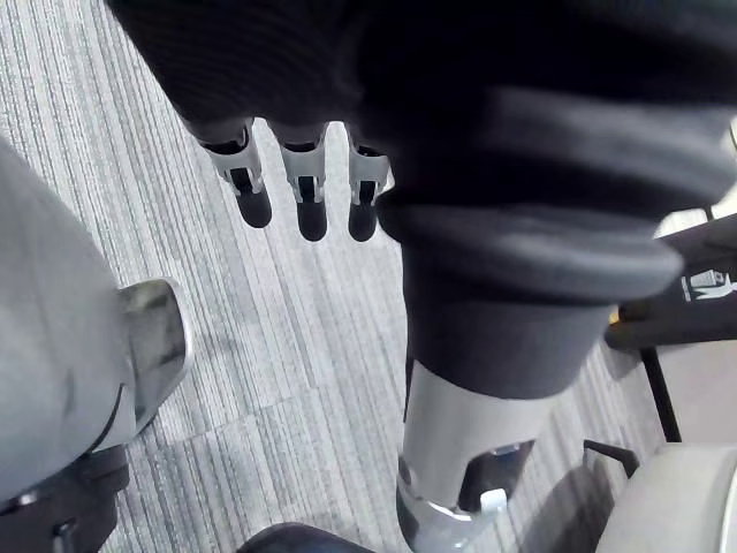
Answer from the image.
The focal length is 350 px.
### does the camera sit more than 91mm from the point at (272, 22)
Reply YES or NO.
NO

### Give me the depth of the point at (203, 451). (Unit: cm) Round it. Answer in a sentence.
From the viewpoint of this photo, the point at (203, 451) is 36cm away.

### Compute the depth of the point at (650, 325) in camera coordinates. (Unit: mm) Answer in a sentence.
The estimated depth of the point at (650, 325) from the camera is 1017mm.

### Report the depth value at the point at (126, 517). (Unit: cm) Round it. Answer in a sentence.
The camera is separated from the point at (126, 517) by 31cm.

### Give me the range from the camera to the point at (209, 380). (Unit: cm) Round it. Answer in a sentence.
The depth of the point at (209, 380) is 38cm.

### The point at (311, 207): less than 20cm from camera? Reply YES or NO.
YES

